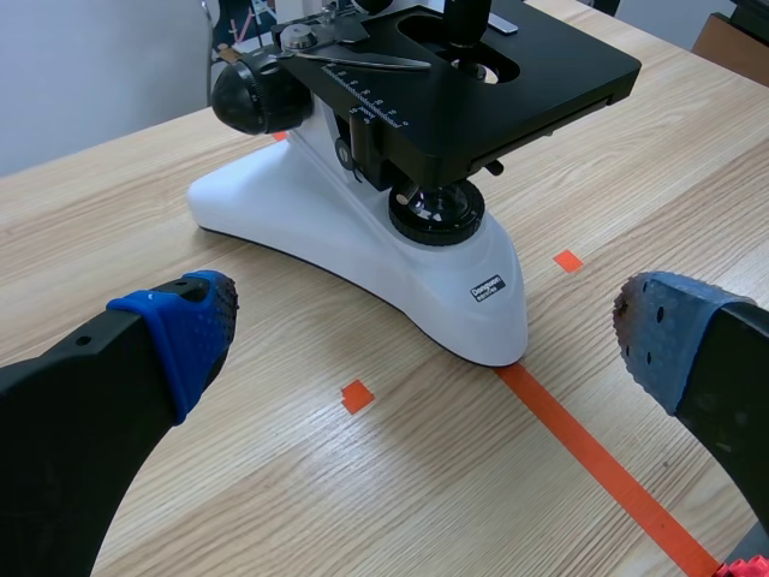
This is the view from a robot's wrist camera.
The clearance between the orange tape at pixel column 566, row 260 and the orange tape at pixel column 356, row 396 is 7.9 inches.
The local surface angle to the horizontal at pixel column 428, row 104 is 4 deg.
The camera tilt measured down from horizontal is 52 deg.
